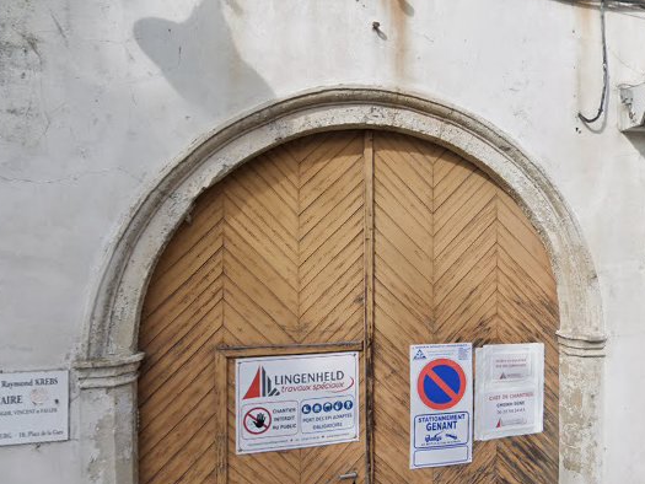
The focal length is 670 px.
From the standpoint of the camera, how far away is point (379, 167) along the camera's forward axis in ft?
14.2

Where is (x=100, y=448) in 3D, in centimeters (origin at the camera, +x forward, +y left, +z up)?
(383, 119, -113)

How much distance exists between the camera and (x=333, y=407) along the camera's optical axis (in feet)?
14.0

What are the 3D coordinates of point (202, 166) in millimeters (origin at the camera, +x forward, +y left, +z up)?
(3955, 669, 430)

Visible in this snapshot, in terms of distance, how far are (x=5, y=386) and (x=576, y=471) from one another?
3472mm

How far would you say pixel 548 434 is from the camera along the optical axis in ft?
14.6

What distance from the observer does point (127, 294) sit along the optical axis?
388 cm

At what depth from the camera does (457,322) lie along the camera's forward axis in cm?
439

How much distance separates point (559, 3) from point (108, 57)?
9.32ft

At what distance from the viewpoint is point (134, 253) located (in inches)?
153

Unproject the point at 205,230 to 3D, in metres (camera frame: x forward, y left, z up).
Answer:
(4.12, 0.68, 0.07)

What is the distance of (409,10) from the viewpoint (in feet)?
13.7

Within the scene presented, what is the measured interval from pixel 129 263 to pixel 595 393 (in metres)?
3.04

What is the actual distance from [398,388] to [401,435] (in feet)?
1.04

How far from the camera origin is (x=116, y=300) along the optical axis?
3.86 metres

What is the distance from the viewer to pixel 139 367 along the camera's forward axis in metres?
4.01

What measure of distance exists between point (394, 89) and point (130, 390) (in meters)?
2.34

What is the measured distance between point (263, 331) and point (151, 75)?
1.61 meters
